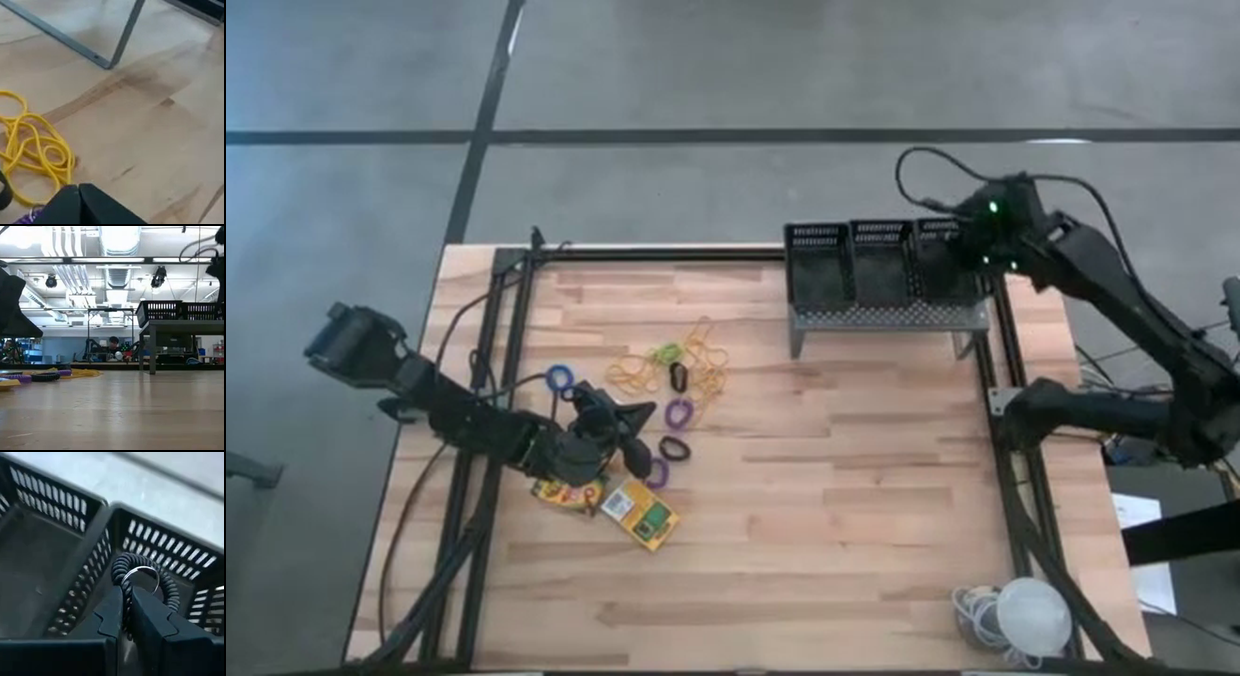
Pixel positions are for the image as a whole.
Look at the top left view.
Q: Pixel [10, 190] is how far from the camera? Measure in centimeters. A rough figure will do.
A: 19 centimeters.
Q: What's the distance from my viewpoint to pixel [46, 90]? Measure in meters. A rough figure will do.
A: Around 0.30 meters.
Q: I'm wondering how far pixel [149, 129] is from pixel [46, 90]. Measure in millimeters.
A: Straight line: 90 millimeters.
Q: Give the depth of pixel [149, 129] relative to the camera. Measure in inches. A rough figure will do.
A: It's 12 inches away.
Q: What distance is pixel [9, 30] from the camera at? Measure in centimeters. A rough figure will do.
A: It's 37 centimeters away.
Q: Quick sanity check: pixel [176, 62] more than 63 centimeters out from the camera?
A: no
